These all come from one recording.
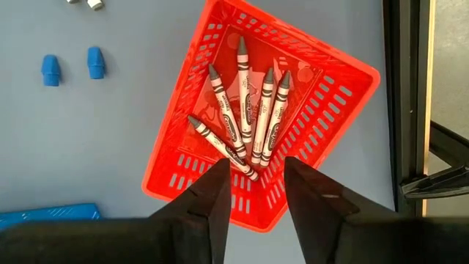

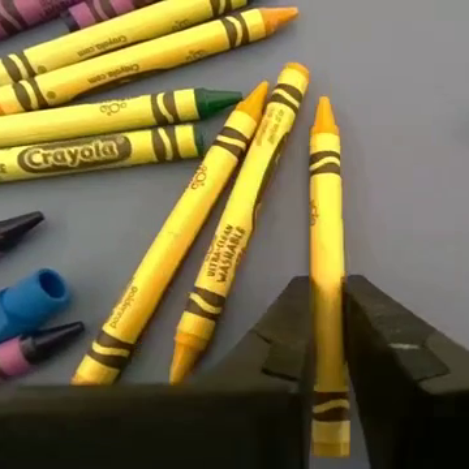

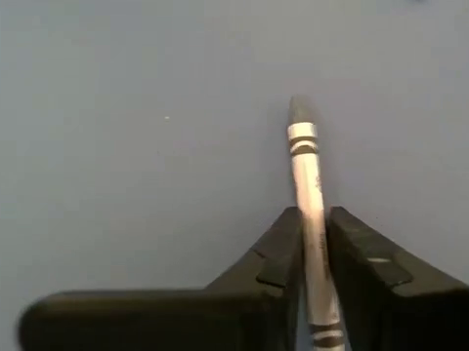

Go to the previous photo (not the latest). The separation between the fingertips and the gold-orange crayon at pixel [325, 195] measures 2.8cm.
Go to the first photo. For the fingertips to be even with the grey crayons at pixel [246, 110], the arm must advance 10.2cm.
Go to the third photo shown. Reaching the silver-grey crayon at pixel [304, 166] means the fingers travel 0.4cm to the left, 2.3cm up and 0.1cm back.
